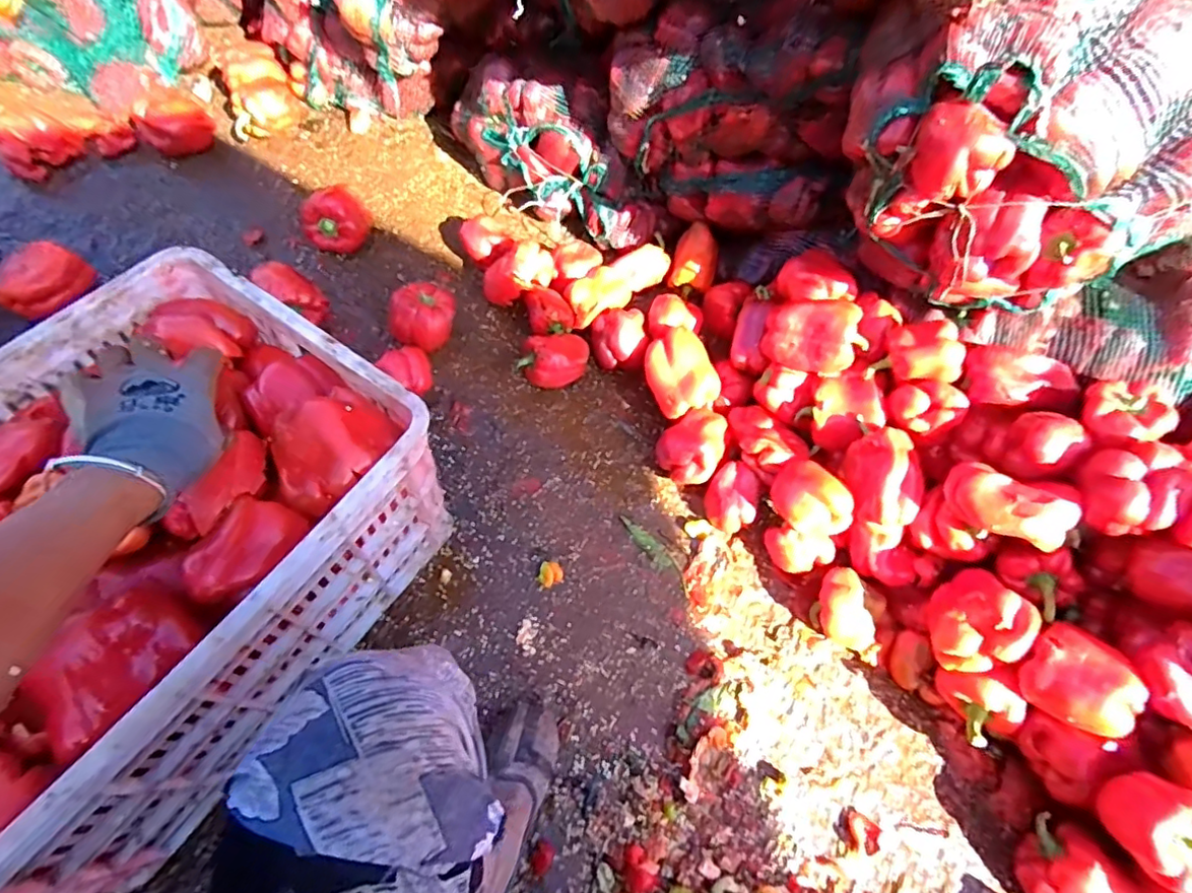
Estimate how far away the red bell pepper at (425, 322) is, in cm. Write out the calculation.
Edges: (426, 281), (426, 352)
Actual size ≈ 10.9 cm
Size in pixels = 352 - 281 = 71 px
Focal length ≈ 590 px
Depth = focal length · actual size / size in pixels = 590 · 10.9 / 71 = 90.6 cm
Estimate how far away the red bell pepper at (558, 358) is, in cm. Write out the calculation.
Edges: (518, 361), (588, 361)
Actual size ≈ 10.8 cm
Size in pixels = 588 - 518 = 70 px
Depth = focal length · actual size / size in pixels = 590 · 10.8 / 70 = 91.0 cm
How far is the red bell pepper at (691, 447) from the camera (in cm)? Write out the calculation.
Edges: (691, 409), (691, 485)
Actual size ≈ 10.9 cm
Size in pixels = 485 - 409 = 76 px
Depth = focal length · actual size / size in pixels = 590 · 10.9 / 76 = 84.6 cm
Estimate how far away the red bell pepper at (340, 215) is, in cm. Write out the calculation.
Edges: (298, 220), (373, 220)
Actual size ≈ 12.4 cm
Size in pixels = 373 - 298 = 75 px
Depth = focal length · actual size / size in pixels = 590 · 12.4 / 75 = 97.5 cm
